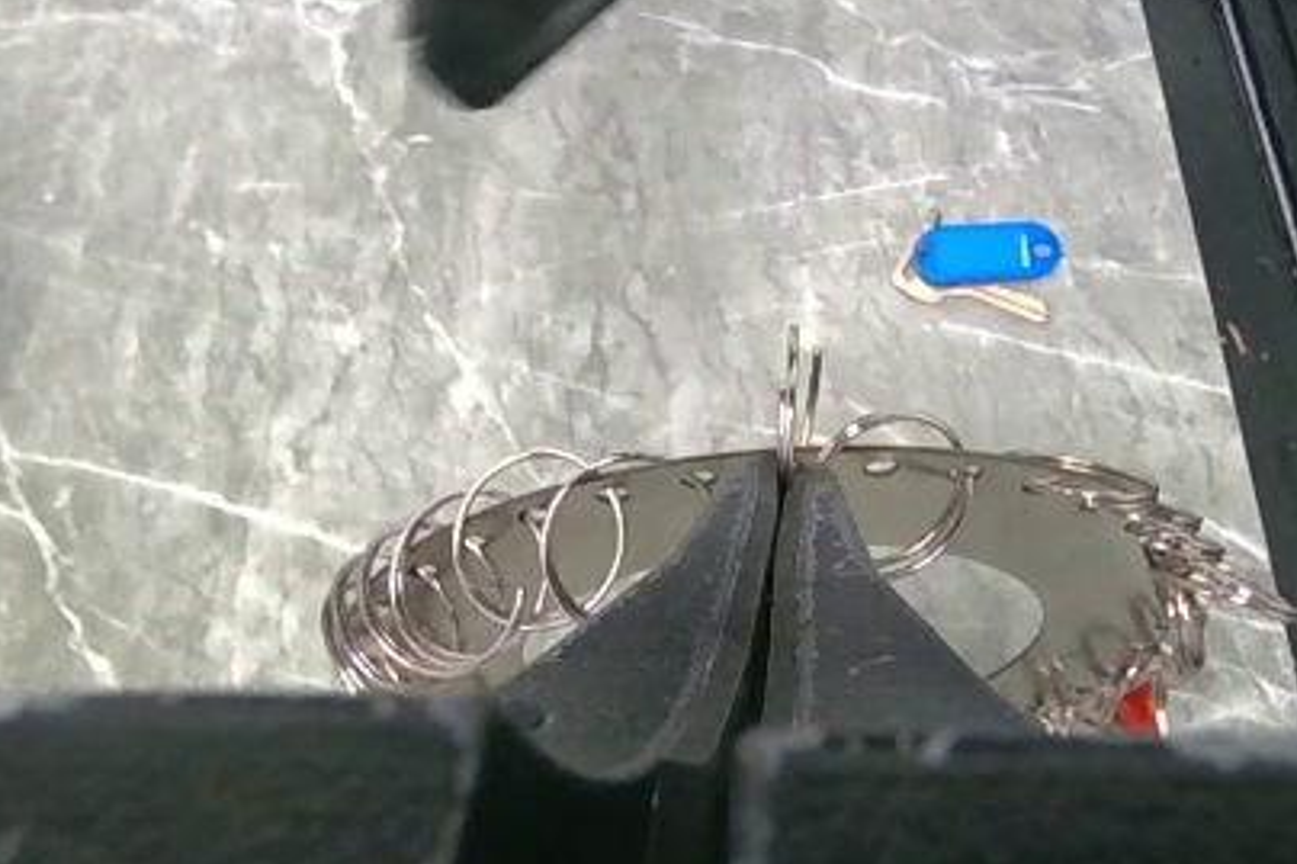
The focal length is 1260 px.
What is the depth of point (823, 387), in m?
0.403
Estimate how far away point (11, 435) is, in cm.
43.8
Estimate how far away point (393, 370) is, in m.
0.430
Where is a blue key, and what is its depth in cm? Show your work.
Location: (1012, 248)
Endpoints: (916, 255), (1061, 255)
Span in pixels = 1061 − 916 = 145 px
True span ≈ 4.8 cm
Depth = focal length × true span ÷ span in pixels = 1260 × 4.8 ÷ 145 = 41.7 cm
